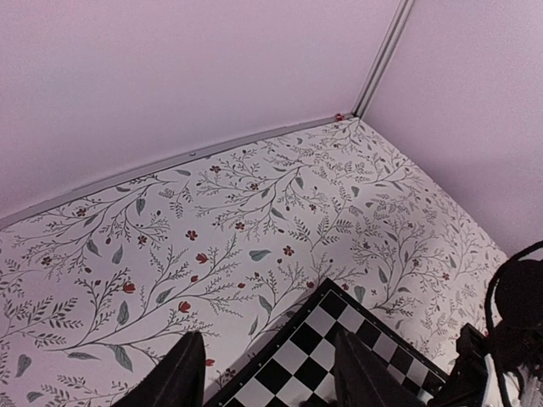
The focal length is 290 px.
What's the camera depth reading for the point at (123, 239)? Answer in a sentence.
That's 36.3cm.

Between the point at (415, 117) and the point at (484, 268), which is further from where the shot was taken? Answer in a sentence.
The point at (415, 117) sits farther back.

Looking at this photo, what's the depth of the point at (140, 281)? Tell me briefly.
About 33.1cm.

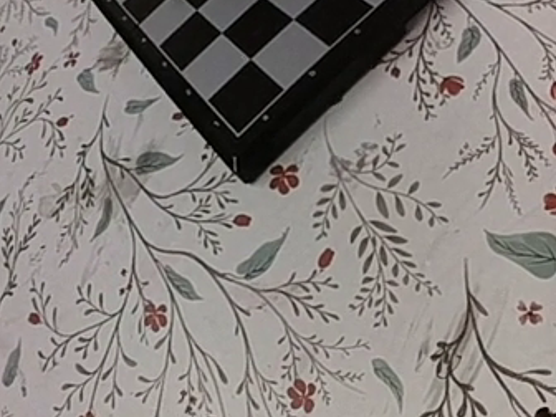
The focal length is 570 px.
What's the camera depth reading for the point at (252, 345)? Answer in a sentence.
That's 25.5cm.

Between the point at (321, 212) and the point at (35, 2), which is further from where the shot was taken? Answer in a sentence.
The point at (35, 2) sits farther back.

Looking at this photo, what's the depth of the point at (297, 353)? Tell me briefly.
About 24.4cm.

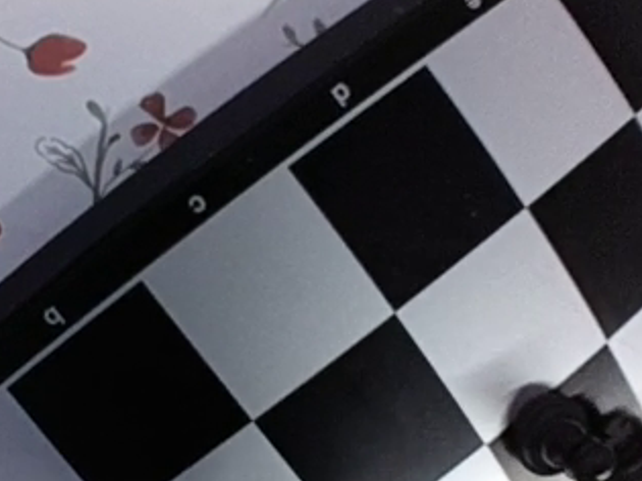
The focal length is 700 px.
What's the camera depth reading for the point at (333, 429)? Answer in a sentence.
That's 12.1cm.

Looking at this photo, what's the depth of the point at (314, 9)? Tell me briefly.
About 13.6cm.

